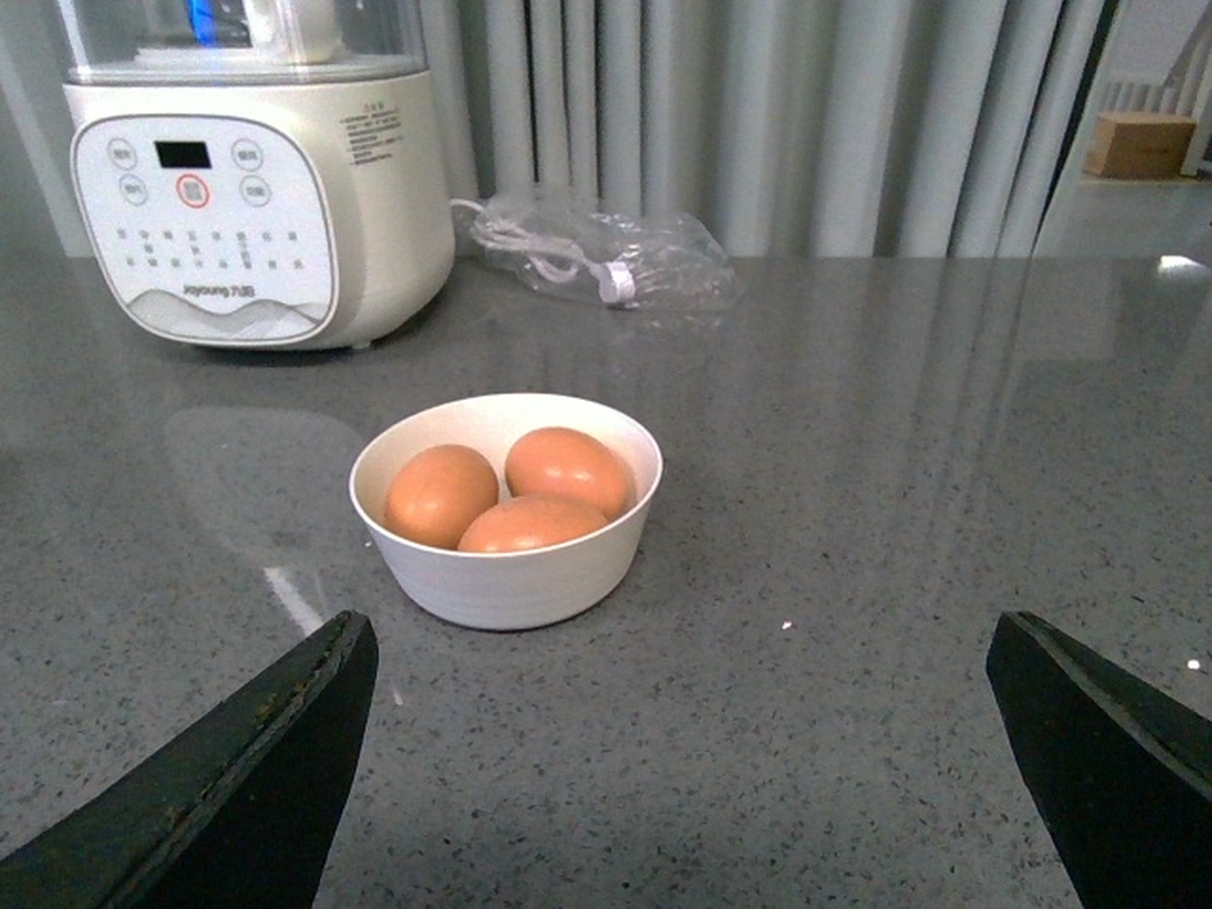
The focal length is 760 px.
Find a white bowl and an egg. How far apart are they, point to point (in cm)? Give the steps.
White bowl: pixel (502, 591), depth ≈ 25.2 cm
Egg: pixel (553, 459), depth ≈ 30.1 cm
Offset in the image plane ≈ 4.7 cm
Depth offset = 30.1 − 25.2 = 4.9 cm
Straight-line distance = √(offset in the image plane² + depth offset²) = √(4.7² + 4.9²) = 6.8 cm
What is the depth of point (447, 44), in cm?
61.2
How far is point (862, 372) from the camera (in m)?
0.476
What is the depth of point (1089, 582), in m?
0.296
